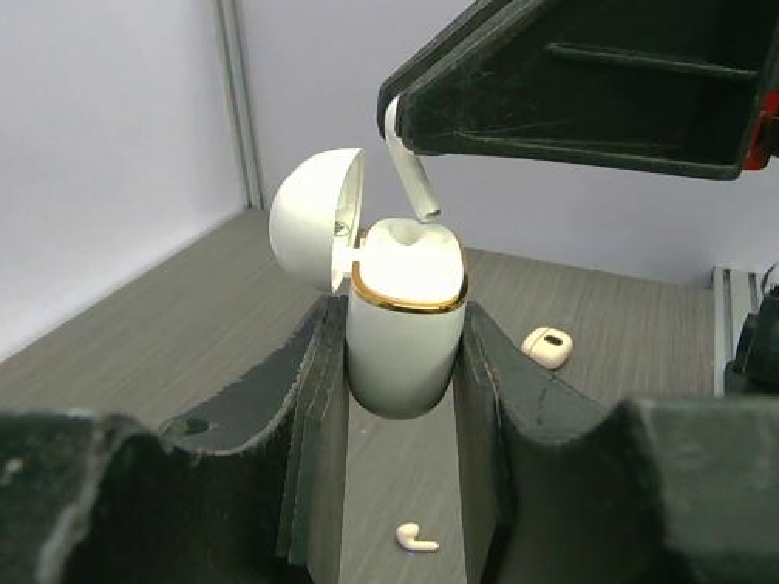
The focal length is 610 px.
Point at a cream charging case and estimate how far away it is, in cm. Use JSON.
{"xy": [405, 266], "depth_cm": 11.5}
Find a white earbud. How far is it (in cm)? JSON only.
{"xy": [408, 532], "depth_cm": 43.8}
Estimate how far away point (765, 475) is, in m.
0.03
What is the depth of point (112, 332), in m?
0.69
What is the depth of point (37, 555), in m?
0.03
